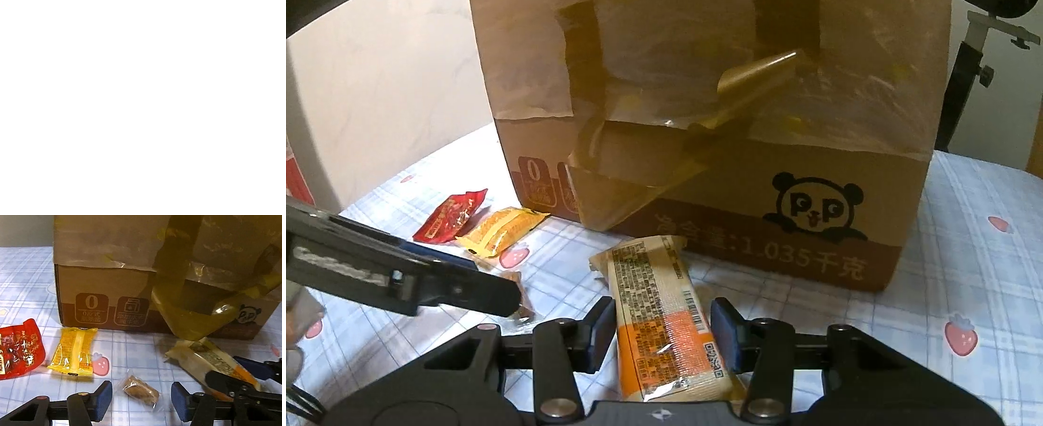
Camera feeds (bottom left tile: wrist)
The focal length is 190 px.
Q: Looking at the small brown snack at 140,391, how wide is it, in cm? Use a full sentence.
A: The width of the small brown snack at 140,391 is 1.9 cm.
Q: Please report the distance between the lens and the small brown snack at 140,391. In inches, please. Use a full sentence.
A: From where the picture was taken, the small brown snack at 140,391 is about 7.2 in away.
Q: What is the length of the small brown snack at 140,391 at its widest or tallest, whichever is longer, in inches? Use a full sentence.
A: The length of the small brown snack at 140,391 is about 1.6 in.
